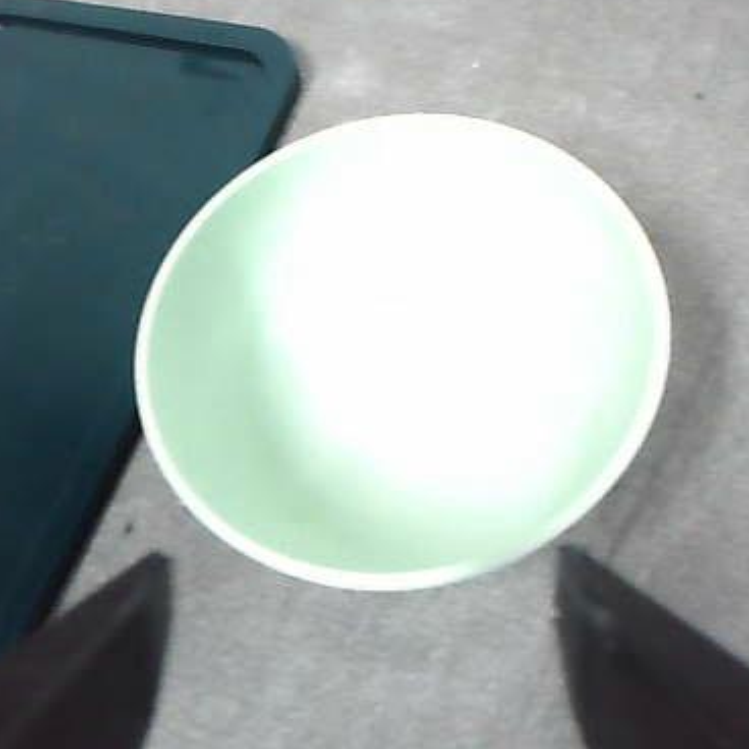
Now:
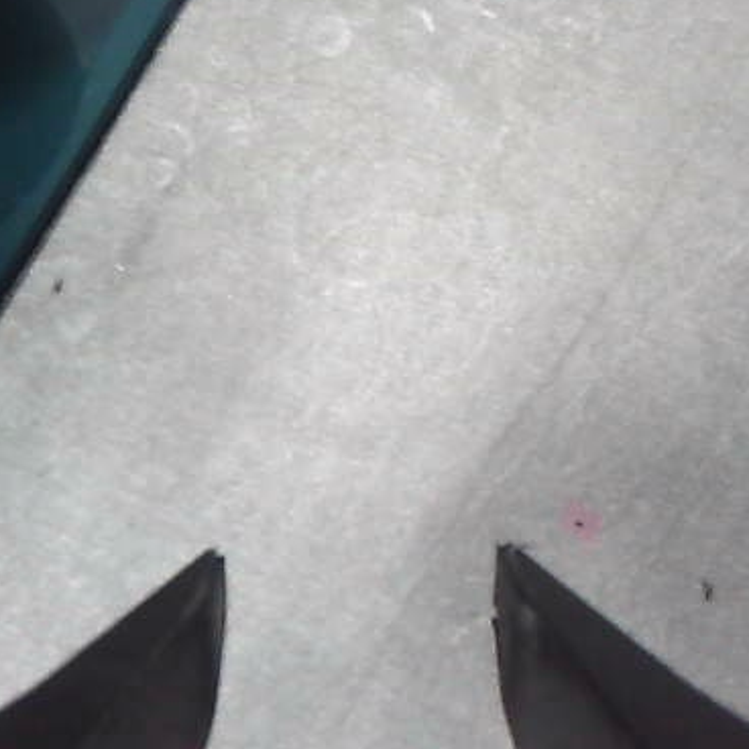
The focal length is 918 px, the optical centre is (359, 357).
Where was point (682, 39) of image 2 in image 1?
[709, 196]
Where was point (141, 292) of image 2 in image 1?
[197, 528]
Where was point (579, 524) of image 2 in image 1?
hidden
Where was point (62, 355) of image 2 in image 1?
hidden
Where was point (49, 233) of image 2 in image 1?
[118, 482]
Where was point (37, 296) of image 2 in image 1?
[108, 544]
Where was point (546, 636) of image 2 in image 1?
on the gripper
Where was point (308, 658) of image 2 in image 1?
out of view
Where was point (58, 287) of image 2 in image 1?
[125, 533]
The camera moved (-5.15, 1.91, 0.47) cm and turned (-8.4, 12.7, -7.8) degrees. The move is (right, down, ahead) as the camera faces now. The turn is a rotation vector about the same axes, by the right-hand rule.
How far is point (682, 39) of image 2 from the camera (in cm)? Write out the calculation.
Same point in image 1: (709, 196)
Lens distortion: small
With the camera's turn undone = (709, 196) rotated by (8.4, -12.7, 7.8) degrees = (525, 102)
Parallax in x = 525 - 682 = -157 px
Pixels from centre = 525 - 359 = 166 px
Depth = (focal length · move right - pixels from centre · move ahead) / parallax = (918 · (-5.15) - 166 · 0.47) / (-157) = (-4727.7 - 78.02) / (-157) = -4805.72 / (-157) = 30.6 cm
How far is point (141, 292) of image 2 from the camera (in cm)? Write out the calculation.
Same point in image 1: (197, 528)
Lens distortion: small
With the camera's turn undone = (197, 528) rotated by (8.4, -12.7, 7.8) degrees = (-35, 359)
Parallax in x = -35 - 141 = -176 px
Pixels from centre = -35 - 359 = -394 px
Depth = (focal length · move right - pixels from centre · move ahead) / parallax = (918 · (-5.15) - (-394) · 0.47) / (-176) = (-4727.7 - (-185.18)) / (-176) = -4542.52 / (-176) = 25.8 cm
